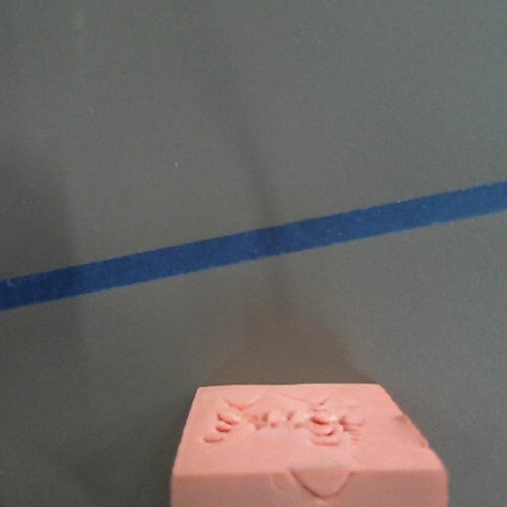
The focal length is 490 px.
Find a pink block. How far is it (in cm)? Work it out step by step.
Pixel: (304, 444)
Endpoints: (180, 445), (428, 445)
Apparent size = 428 - 180 = 248 px
Actual size ≈ 6.0 cm
Depth = focal length · actual size / apparent size = 490 · 6.0 / 248 = 11.9 cm
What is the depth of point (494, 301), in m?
0.166
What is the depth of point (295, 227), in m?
0.162
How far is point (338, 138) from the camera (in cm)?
16.1
